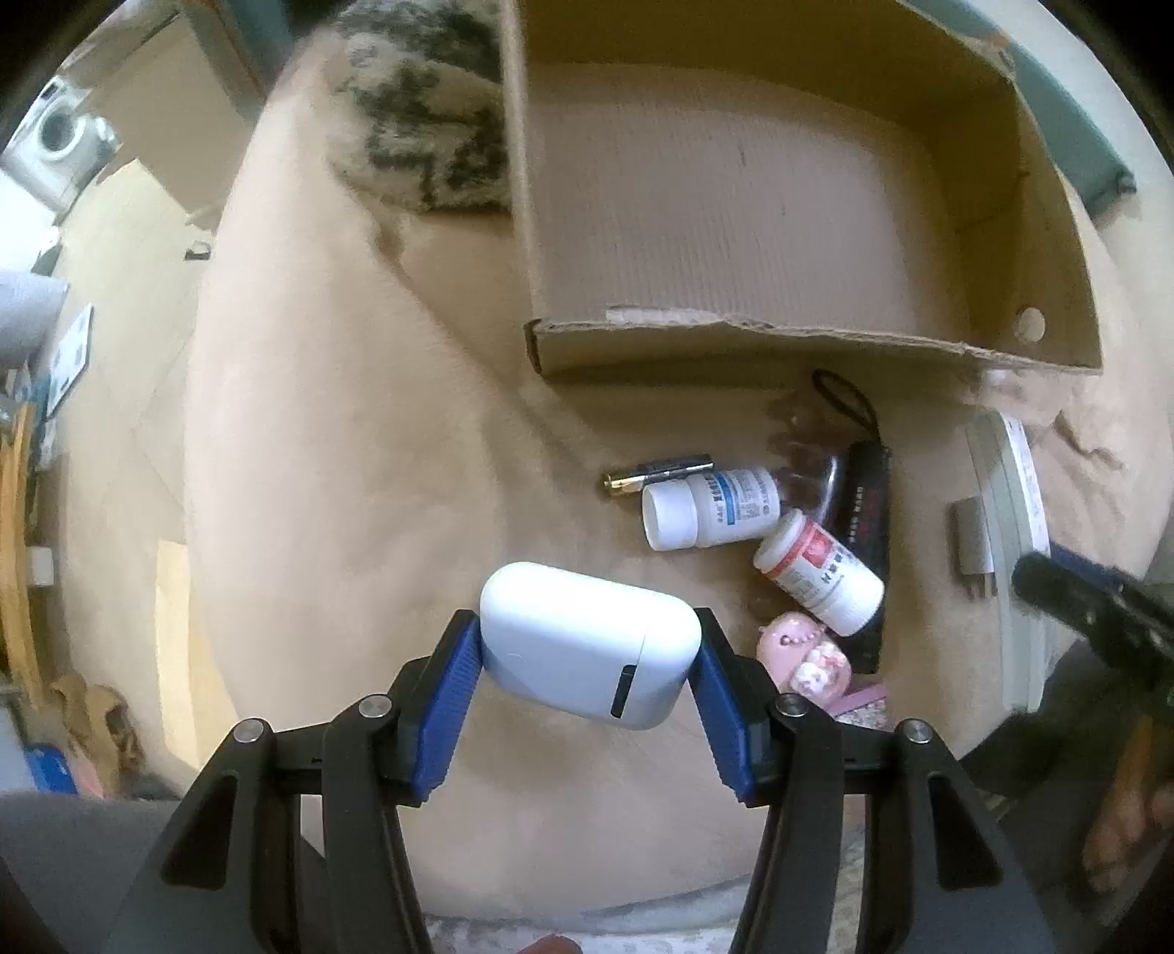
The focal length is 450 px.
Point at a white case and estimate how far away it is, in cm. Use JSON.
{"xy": [560, 637], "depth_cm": 9.7}
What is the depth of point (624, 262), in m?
0.174
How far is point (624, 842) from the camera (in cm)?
15.3
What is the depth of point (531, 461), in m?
0.167
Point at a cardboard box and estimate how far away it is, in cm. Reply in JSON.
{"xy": [735, 177], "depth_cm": 17.0}
